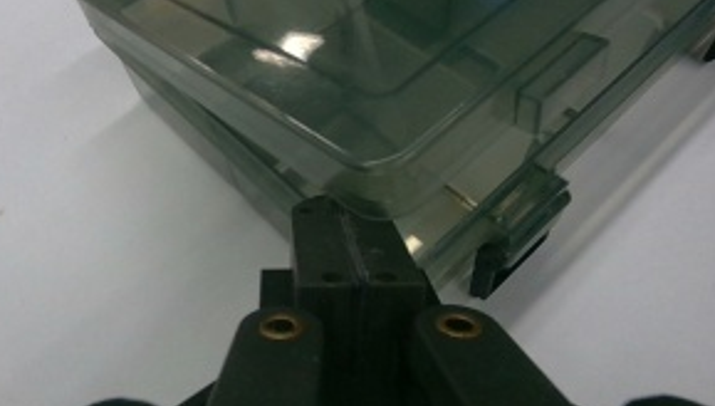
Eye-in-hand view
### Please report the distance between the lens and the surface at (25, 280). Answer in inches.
6.1

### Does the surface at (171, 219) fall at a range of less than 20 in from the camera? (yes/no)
Yes

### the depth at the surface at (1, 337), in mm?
144

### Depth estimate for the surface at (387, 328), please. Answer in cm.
7.9

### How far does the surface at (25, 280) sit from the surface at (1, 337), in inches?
0.7

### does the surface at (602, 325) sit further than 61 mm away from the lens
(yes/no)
Yes

